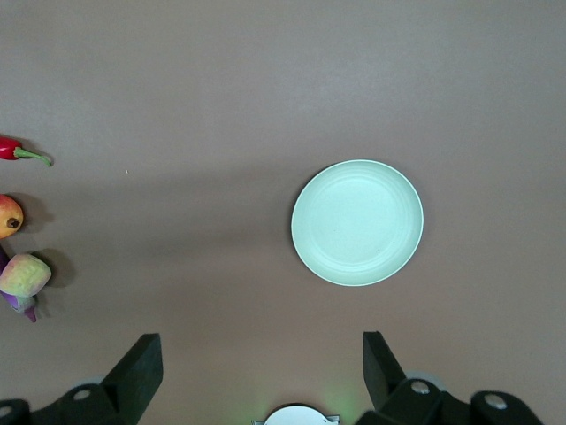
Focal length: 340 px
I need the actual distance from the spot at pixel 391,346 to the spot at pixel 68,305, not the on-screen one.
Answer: about 24.8 inches
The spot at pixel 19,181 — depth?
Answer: about 23.4 inches
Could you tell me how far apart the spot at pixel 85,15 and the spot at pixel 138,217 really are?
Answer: about 12.9 inches
